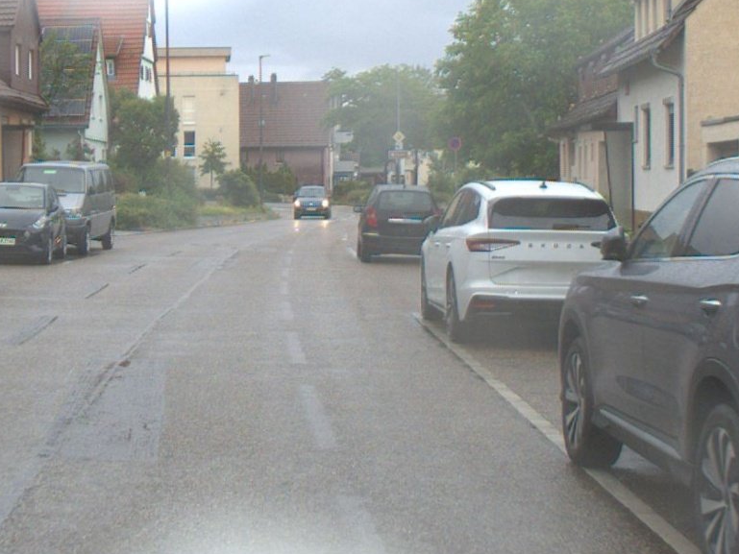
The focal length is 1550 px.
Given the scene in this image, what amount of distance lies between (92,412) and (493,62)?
48.6 metres

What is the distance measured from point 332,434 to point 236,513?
253 centimetres

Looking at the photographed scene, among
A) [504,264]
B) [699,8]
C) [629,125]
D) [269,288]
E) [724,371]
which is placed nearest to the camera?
[724,371]

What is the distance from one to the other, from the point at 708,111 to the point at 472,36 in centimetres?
2791

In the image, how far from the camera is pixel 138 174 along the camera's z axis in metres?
74.8

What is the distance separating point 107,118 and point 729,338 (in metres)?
69.9

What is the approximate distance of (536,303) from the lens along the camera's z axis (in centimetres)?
1538

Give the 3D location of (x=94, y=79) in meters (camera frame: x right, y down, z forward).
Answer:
(-12.59, -8.65, 70.20)

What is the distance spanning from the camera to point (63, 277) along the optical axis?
987 inches

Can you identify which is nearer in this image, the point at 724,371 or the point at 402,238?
the point at 724,371

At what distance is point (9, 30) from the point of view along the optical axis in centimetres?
5183

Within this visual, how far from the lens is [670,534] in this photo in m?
7.45

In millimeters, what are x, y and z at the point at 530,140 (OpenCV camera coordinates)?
(6482, -5285, 63666)

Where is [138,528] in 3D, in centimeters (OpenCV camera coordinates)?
(-106, 110, 710)

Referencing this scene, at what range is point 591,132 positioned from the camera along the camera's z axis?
4720 cm

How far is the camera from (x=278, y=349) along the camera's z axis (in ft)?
49.5

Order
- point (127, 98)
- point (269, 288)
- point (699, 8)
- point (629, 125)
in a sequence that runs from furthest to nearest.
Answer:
point (127, 98)
point (629, 125)
point (699, 8)
point (269, 288)

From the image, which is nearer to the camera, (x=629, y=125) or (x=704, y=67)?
(x=704, y=67)

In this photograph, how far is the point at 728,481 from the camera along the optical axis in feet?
21.7

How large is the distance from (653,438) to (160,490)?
2.46 m

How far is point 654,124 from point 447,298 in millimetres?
19981

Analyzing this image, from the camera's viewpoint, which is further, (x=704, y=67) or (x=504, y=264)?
(x=704, y=67)

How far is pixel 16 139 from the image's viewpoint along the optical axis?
166 feet
